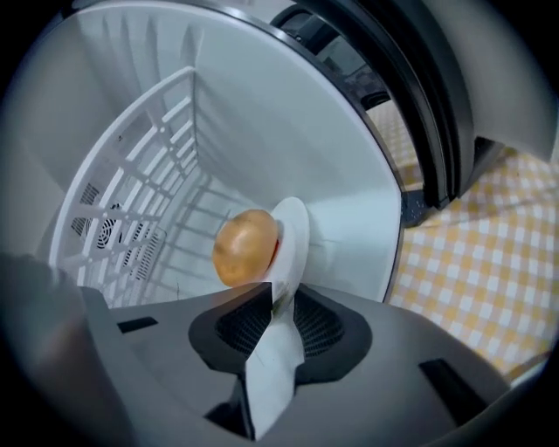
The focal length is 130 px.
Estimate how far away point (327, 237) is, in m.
0.125
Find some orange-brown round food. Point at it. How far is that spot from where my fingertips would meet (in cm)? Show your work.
Where the fingertips would meet: pixel (271, 283), depth ~ 10.7 cm
Orange-brown round food: pixel (245, 243), depth ~ 13.0 cm
Forward = object depth - fingertip depth = 13.0 - 10.7 = 2.3 cm
Right of the fingertips ~ -2.7 cm
Down from the fingertips ~ -3.1 cm
Distance = sqrt(forward**2 + right**2 + down**2) = sqrt(2.3**2 + (-2.7)**2 + (-3.1)**2) = 4.7 cm
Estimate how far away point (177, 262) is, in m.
0.181
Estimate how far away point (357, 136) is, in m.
0.066
